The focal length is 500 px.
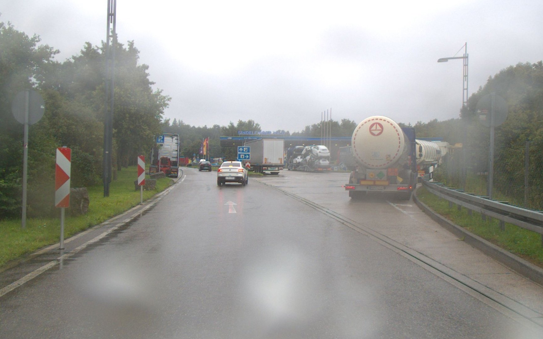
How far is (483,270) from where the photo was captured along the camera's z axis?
7.18m

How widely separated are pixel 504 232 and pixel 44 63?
11.9 meters

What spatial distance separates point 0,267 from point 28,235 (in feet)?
6.06

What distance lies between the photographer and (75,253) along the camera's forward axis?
8729mm

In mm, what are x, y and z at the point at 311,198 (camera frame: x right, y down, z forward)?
(1696, 1168, 21054)

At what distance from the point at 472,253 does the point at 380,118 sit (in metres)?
11.8

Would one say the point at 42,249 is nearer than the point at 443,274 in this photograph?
No

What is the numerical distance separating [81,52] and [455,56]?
28.6 m

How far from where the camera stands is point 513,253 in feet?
25.3

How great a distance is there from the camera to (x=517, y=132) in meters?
45.2

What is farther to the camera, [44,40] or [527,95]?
[527,95]

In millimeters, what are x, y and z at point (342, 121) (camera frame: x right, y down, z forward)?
(2838, -1842, 20066)

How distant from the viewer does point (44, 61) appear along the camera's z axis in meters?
13.6

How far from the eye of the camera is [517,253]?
775 centimetres

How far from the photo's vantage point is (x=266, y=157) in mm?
57063

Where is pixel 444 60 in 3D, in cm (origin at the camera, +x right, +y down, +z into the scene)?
(1199, -720, 3466)

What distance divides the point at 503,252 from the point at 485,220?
3016 millimetres

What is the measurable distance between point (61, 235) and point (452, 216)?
364 inches

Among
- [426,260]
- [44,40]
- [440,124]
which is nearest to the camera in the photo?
[426,260]

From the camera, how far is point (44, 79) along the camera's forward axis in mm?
13932

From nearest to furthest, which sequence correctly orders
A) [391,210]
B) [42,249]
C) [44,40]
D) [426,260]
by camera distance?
[426,260] → [42,249] → [44,40] → [391,210]

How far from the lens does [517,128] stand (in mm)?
45042

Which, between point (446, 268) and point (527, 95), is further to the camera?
point (527, 95)
